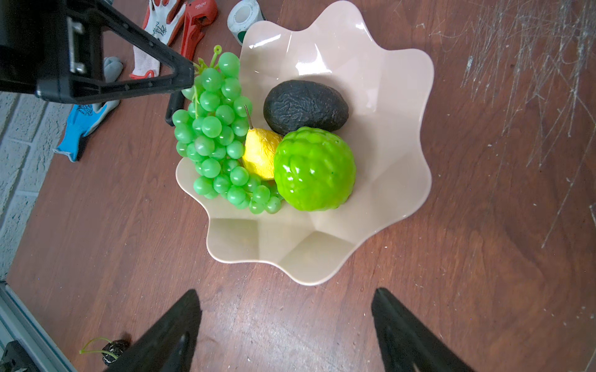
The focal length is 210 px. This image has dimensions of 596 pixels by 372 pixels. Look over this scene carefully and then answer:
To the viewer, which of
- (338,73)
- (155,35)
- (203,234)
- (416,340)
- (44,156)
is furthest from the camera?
(44,156)

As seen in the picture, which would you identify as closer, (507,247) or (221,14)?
(507,247)

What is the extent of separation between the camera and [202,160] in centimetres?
20.8

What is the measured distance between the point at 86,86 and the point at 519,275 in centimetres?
33.8

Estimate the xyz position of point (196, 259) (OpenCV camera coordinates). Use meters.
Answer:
(-0.123, 0.101, 0.286)

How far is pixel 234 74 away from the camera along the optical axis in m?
0.20

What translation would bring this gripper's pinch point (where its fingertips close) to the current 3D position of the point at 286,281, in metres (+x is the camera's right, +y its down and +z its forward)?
(0.001, 0.055, 0.141)

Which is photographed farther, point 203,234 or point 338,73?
point 203,234

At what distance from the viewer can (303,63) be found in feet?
0.79

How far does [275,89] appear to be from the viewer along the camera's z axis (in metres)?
0.22

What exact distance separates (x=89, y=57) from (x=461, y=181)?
0.984 ft

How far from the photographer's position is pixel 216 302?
0.26m

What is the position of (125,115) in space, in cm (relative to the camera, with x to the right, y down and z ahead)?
(-32.1, -12.5, 41.7)

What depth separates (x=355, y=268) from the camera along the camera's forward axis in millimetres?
211

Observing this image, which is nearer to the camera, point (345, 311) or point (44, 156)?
point (345, 311)

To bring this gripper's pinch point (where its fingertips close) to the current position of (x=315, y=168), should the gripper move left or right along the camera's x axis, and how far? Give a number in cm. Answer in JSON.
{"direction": "right", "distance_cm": 2.4}

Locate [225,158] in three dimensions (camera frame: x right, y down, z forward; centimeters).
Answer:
(-6.3, -2.3, 21.6)

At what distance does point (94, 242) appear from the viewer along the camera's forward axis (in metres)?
0.38

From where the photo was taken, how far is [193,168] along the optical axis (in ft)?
0.79

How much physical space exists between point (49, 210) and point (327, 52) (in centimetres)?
64.0

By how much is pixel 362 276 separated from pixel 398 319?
14.6 cm

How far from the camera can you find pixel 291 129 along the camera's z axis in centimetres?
21.4

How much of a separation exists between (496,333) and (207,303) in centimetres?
28.8

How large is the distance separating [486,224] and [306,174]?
16.2 centimetres

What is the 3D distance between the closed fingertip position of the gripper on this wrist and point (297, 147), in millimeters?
111

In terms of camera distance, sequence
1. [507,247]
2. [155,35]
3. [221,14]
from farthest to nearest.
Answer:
[155,35] > [221,14] > [507,247]

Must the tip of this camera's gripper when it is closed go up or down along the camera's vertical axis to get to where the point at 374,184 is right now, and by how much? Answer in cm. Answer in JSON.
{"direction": "up", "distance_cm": 4.8}
